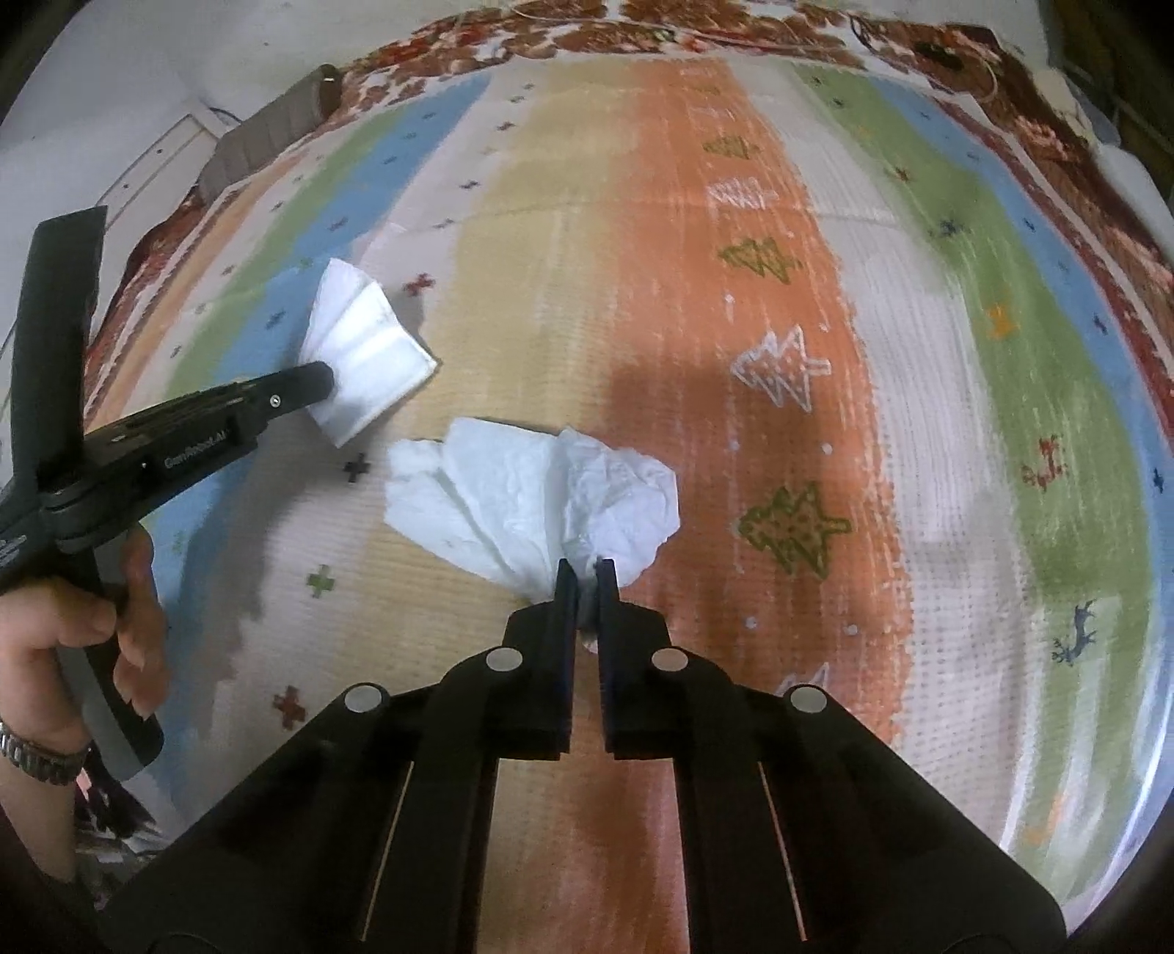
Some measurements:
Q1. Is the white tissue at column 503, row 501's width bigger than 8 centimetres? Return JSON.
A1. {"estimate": false}

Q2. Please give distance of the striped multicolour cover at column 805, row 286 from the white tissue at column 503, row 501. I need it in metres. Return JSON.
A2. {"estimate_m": 0.170}

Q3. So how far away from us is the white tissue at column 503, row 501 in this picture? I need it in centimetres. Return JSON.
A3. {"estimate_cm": 14.8}

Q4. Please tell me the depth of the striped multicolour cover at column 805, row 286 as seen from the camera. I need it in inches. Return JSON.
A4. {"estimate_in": 7.4}

